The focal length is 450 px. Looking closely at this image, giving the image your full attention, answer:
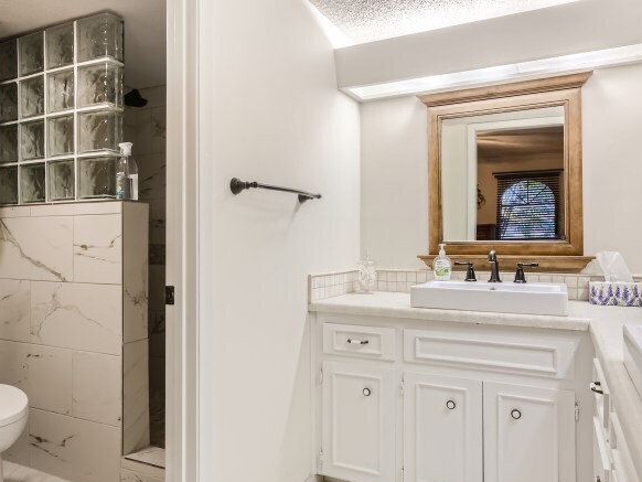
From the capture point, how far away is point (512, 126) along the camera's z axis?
229 cm

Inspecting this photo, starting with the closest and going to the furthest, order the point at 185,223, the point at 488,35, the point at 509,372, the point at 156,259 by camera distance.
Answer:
1. the point at 185,223
2. the point at 509,372
3. the point at 488,35
4. the point at 156,259

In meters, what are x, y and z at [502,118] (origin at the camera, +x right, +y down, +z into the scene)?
(0.94, -0.64, 2.31)

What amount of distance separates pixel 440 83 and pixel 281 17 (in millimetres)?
929

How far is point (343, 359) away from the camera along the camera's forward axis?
2.01 m

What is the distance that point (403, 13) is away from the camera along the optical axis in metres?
2.20

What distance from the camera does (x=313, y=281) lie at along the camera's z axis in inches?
82.1

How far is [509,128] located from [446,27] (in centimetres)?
60

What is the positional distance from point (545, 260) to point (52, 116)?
2534 millimetres

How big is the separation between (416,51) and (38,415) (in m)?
2.65

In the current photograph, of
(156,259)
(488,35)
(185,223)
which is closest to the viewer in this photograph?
(185,223)

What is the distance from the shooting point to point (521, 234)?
2.26 meters

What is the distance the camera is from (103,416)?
81.8 inches

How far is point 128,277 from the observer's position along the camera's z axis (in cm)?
209

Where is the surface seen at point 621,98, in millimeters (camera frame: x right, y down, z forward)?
(1398, -661, 2061)

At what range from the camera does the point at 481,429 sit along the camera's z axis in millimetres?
1738

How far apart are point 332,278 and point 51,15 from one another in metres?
1.86

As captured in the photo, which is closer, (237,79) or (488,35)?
(237,79)

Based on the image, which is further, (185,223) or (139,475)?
(139,475)

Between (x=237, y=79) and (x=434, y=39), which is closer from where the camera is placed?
(x=237, y=79)

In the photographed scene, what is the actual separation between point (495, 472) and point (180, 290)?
54.4 inches

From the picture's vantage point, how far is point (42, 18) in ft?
7.21

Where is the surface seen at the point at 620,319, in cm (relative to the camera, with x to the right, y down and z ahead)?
(108, 28, 158)
